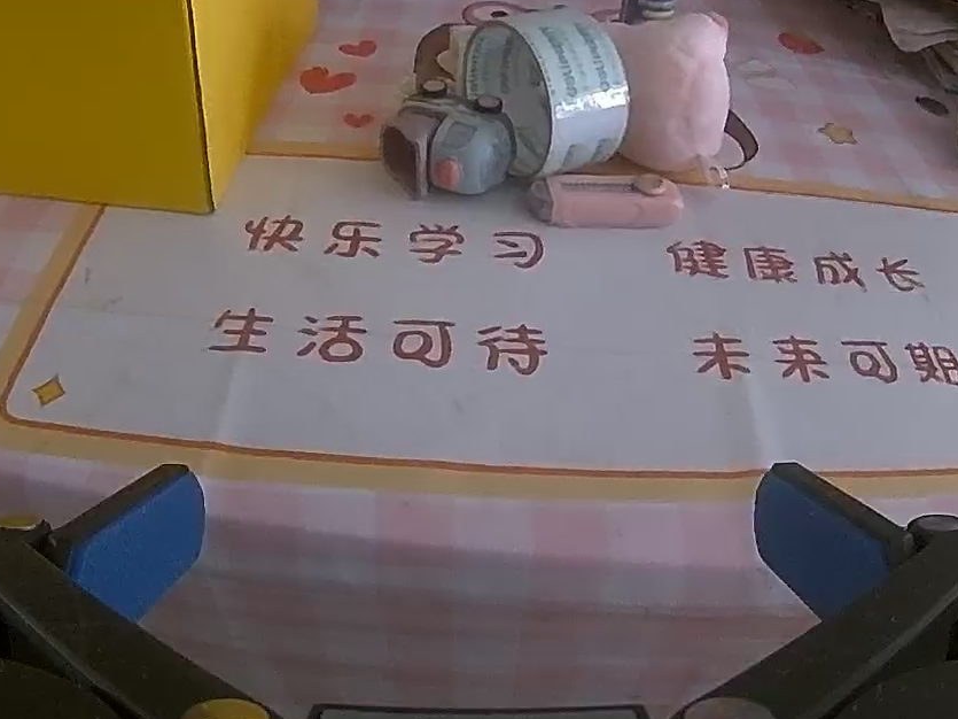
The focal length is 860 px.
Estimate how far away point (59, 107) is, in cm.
35.5
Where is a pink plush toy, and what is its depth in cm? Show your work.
Position in the image: (672, 60)
Edges: (667, 19), (682, 171)
Size in the image = sqrt((682 - 667)^2 + (171 - 19)^2) = 153 px
Real size ≈ 7.8 cm
Distance from the camera = focal length * real size / size in the image = 860 * 7.8 / 153 = 43.8 cm
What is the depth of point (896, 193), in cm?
46.0
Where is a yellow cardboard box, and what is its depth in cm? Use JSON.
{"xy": [54, 33], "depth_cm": 32.9}
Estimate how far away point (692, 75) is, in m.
0.407
